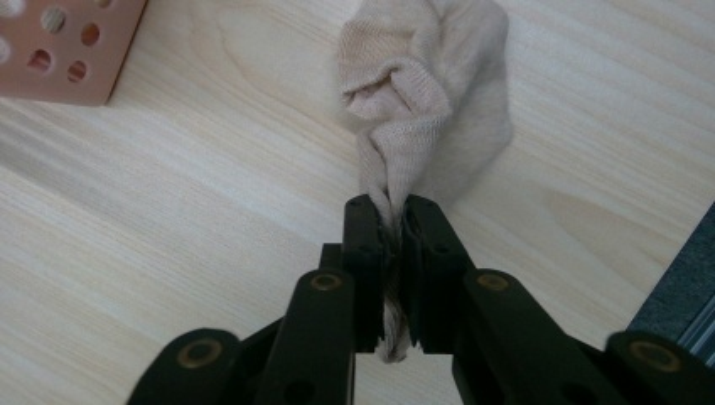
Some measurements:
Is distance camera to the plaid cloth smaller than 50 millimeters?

I can't tell, because I don't see any plaid cloth.

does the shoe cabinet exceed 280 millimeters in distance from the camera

I'd need a view that shows the shoe cabinet, and this one doesn't.

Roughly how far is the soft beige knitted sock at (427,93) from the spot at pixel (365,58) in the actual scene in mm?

Close to 39 millimeters.

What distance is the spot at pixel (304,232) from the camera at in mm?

Roughly 164 millimeters from the viewpoint.

